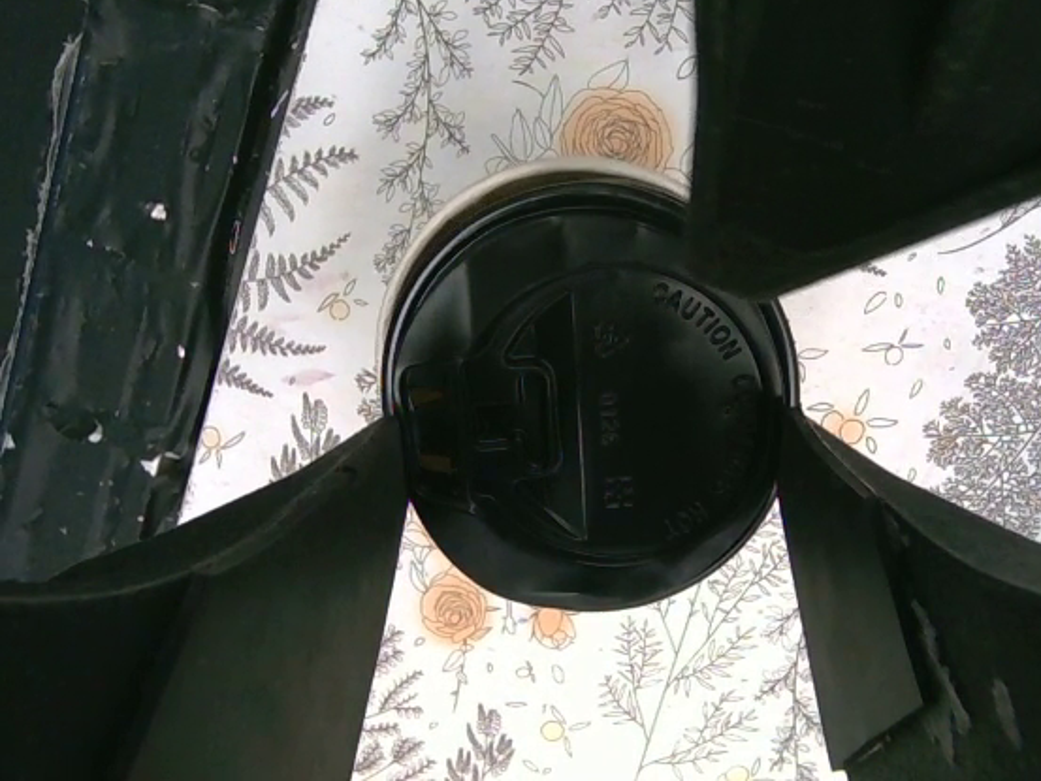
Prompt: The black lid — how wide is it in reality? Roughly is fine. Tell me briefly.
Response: For the black lid, the width is 78 mm.

